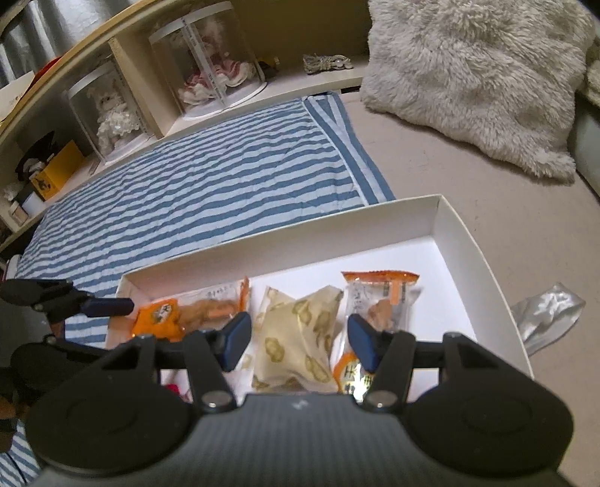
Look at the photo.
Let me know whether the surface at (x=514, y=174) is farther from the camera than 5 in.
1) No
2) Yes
2
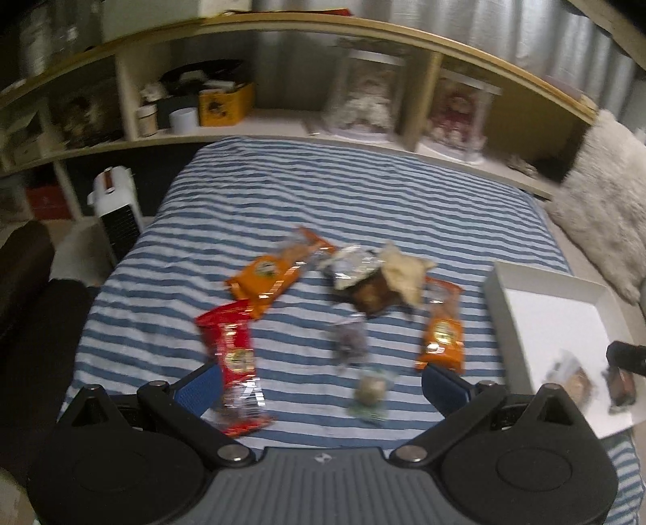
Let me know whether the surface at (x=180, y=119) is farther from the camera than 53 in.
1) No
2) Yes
1
